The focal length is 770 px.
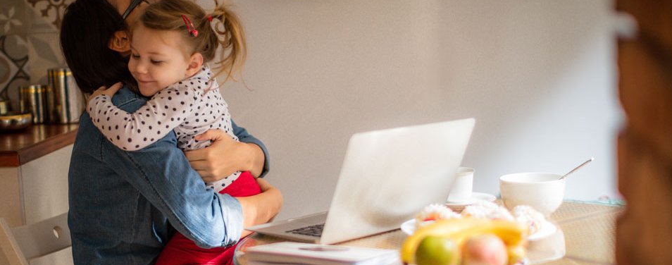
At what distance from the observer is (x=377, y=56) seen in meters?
2.83

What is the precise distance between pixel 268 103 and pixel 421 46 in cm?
61

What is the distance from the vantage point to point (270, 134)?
9.56ft

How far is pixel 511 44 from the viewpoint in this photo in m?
2.77

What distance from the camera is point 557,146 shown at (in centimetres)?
281

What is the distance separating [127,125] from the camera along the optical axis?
1.53 meters

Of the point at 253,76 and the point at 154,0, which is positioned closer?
the point at 154,0

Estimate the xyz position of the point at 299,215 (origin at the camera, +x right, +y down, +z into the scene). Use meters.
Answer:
(-0.14, 0.32, 2.97)

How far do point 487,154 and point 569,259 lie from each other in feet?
5.34

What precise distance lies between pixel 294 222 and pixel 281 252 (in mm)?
344

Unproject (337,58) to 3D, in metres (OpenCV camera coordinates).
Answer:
(0.01, -0.27, 2.84)

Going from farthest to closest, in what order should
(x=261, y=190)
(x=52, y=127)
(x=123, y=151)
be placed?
(x=52, y=127) → (x=261, y=190) → (x=123, y=151)

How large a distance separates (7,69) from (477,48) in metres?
1.77

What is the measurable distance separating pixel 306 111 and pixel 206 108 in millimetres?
1146

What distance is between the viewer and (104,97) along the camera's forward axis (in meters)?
1.63

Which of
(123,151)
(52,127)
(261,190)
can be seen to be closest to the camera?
(123,151)

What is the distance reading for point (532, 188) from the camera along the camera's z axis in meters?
1.41

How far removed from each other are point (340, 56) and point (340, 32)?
9 centimetres

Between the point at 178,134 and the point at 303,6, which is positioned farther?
the point at 303,6

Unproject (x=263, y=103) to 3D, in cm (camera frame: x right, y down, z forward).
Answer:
(-27, -11, 289)

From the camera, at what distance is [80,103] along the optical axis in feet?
9.26

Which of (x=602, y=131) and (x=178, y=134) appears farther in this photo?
(x=602, y=131)

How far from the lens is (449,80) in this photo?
2.81 m
